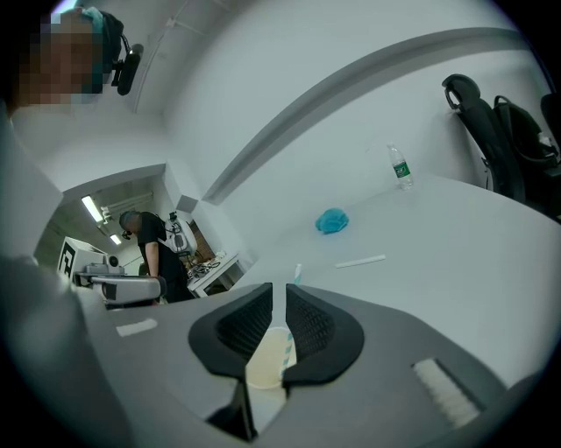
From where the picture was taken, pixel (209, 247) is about 1827 millimeters away.
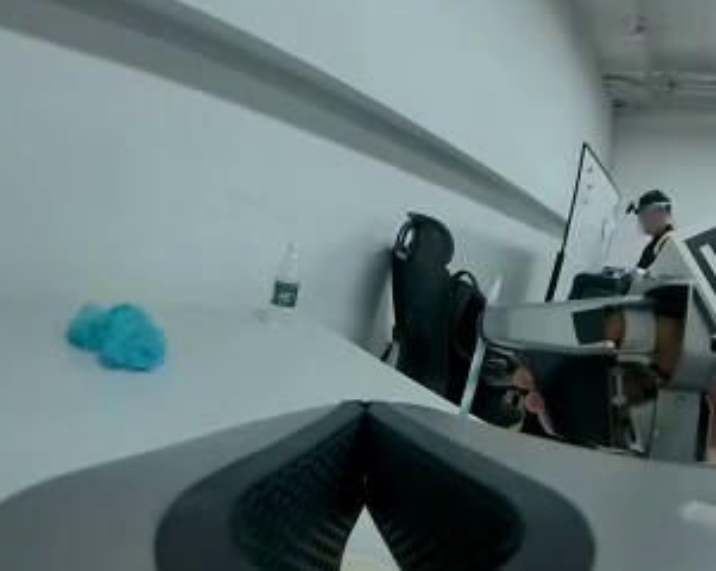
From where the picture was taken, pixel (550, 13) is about 1820 millimeters away.
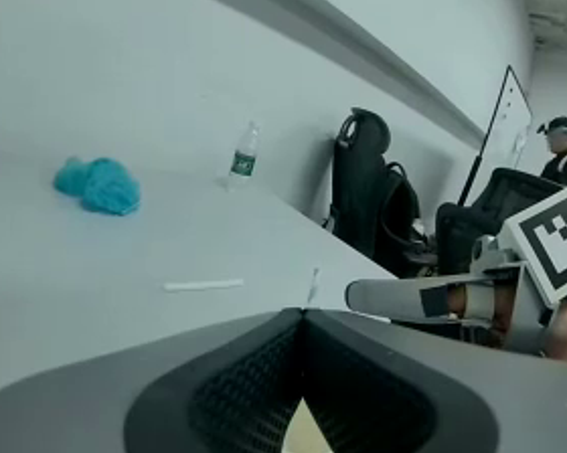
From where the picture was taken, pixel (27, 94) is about 655 millimeters away.
